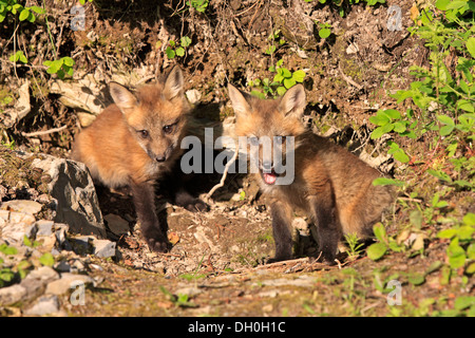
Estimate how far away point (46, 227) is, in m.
3.119
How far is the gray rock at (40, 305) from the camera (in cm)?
244.5
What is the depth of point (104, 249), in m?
3.504
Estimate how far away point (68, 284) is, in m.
2.604
